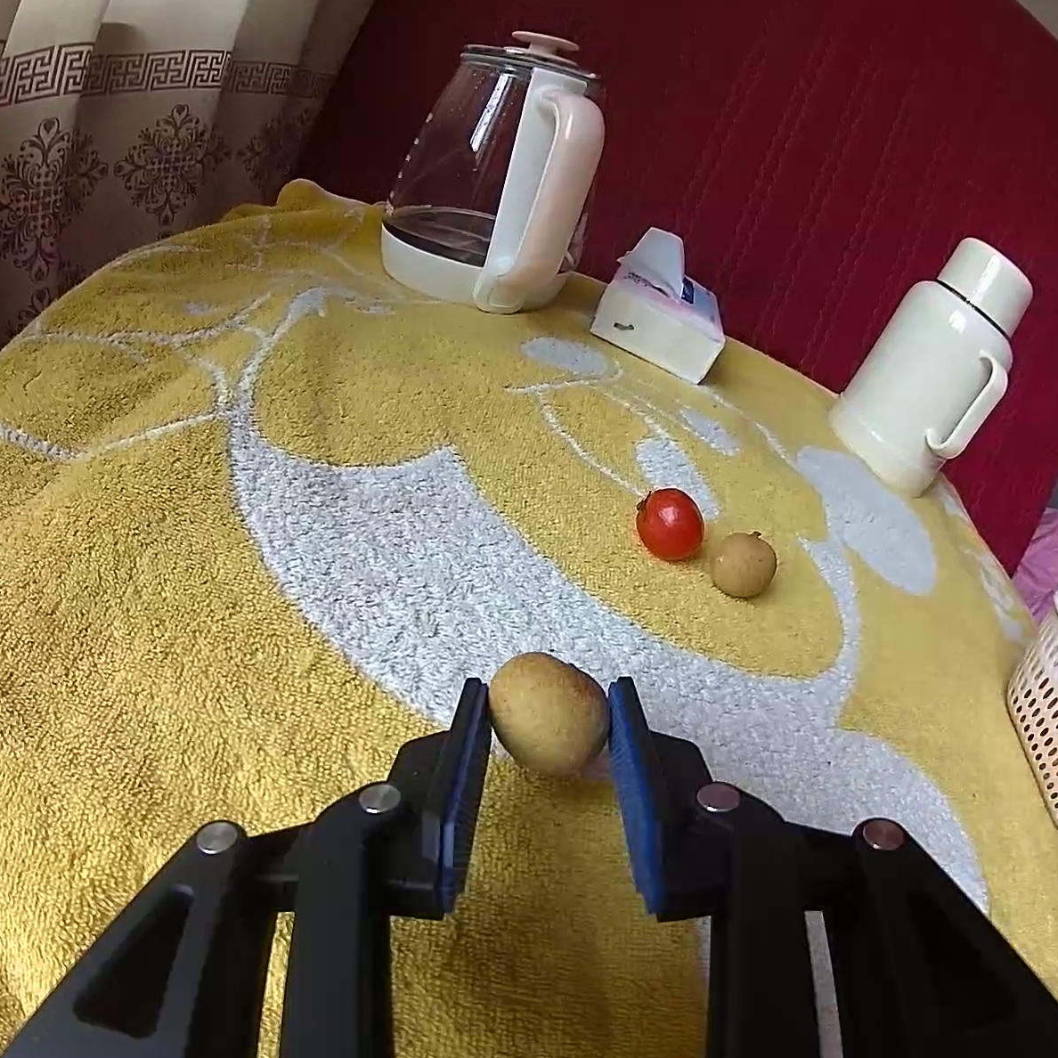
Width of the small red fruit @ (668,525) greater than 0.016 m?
yes
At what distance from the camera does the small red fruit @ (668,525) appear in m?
0.211 m
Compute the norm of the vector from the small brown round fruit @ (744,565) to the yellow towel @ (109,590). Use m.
0.224 m
